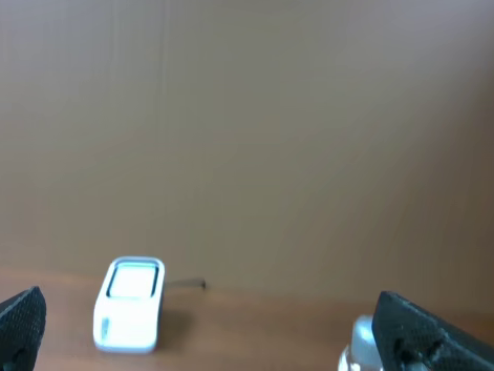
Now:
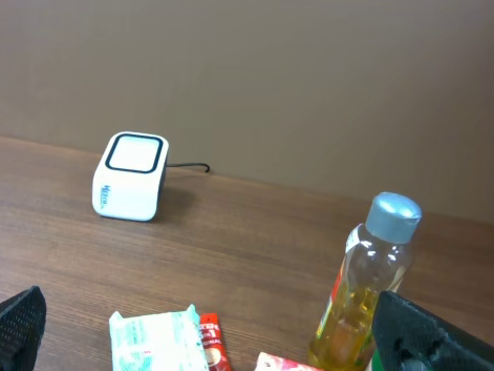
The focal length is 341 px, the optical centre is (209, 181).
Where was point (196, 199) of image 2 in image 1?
[195, 319]
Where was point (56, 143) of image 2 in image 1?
[56, 270]
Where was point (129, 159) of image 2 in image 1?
[128, 286]
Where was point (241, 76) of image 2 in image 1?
[227, 197]
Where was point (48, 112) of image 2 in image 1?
[50, 242]
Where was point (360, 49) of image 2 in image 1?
[328, 168]
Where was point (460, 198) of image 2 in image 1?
[451, 292]
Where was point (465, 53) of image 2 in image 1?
[417, 164]
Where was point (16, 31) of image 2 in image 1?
[24, 172]
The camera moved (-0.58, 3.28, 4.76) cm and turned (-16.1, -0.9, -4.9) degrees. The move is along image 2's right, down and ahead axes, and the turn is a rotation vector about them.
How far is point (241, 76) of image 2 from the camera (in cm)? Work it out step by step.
In image 1: (227, 197)
Lens distortion: small
Without the rotation = (227, 197) rotated by (16.1, 0.9, 4.9) degrees = (236, 102)
Disparity in y = 102 − 76 = 26 px
Pixels from centre = 102 − 181 = -79 px
Depth = (focal length × move down − pixels from centre × move ahead) / disparity = (341 × 3.28 − (-79) × 4.76) / 26 = (1118.48 − (-376.04)) / 26 = 1494.52 / 26 = 57.5 cm
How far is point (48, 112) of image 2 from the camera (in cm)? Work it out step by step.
In image 1: (50, 242)
Lens distortion: small
Without the rotation = (50, 242) rotated by (16.1, 0.9, 4.9) degrees = (57, 132)
Disparity in y = 132 − 112 = 20 px
Pixels from centre = 132 − 181 = -49 px
Depth = (focal length × move down − pixels from centre × move ahead) / disparity = (341 × 3.28 − (-49) × 4.76) / 20 = (1118.48 − (-233.24)) / 20 = 1351.72 / 20 = 67.6 cm
